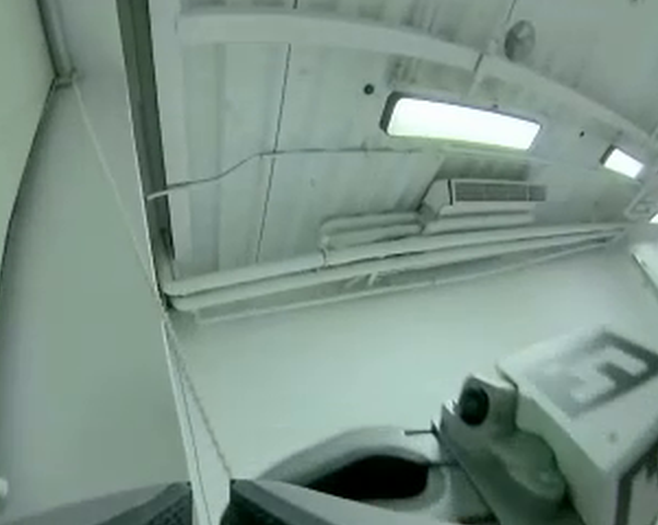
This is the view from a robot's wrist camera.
Now determine: point column 51, row 298 or point column 318, row 412, which is farther from the camera?
=> point column 318, row 412
depth from camera for point column 71, row 239
Measure in metres. Just the number.
=> 0.406
Tell me which of point column 125, row 110 and point column 442, row 486 is more distant from the lens.
=> point column 125, row 110
Could you estimate how far point column 280, row 215 is from the camera? Measure in metres. Just the number.
=> 2.145
Give me the depth of point column 55, row 158. Measure in metres. Just the number.
=> 0.523
need distance point column 280, row 215 to point column 51, row 298
Measure in metres. Just the number.
=> 1.845
